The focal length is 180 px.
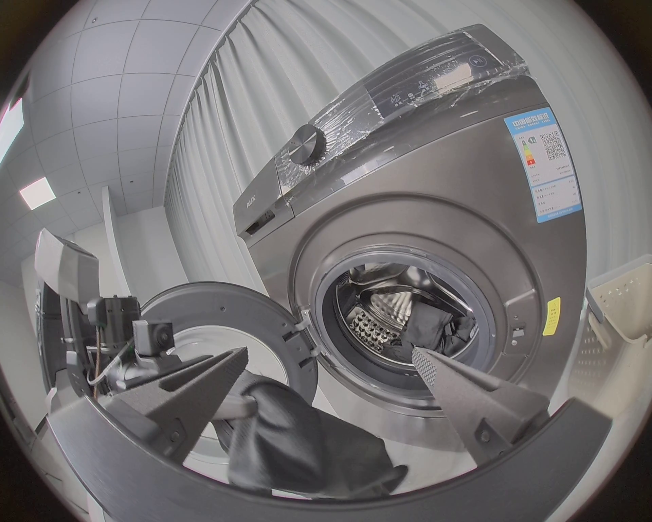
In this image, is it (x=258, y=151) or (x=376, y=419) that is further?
(x=258, y=151)

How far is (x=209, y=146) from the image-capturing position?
128.5cm

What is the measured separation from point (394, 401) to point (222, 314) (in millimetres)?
417

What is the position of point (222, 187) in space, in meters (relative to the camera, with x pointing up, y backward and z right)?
(0.626, -1.303, -0.884)

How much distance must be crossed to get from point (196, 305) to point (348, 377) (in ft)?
1.256

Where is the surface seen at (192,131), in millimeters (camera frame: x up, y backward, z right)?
(1525, -1461, -1580)

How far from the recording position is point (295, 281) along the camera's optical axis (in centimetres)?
37.4

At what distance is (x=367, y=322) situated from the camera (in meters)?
0.606

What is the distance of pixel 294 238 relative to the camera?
31.6cm

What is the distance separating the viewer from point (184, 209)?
2.212 metres

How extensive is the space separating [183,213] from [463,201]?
10.851 feet

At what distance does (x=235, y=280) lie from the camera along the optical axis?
165.7 centimetres

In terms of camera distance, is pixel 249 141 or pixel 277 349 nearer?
pixel 277 349

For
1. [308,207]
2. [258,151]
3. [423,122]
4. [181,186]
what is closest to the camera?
[423,122]

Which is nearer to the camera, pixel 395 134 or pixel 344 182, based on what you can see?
pixel 395 134

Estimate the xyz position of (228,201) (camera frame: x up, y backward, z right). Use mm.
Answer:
(496, -1308, -821)

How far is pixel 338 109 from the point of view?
0.190m

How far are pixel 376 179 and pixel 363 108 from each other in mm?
90

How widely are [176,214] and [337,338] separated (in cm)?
372.0

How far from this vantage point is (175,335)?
258mm

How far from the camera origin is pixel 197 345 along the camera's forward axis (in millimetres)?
275

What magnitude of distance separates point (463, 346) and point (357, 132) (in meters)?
0.498

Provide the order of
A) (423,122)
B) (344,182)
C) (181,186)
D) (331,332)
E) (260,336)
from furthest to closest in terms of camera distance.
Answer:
(181,186)
(331,332)
(260,336)
(344,182)
(423,122)
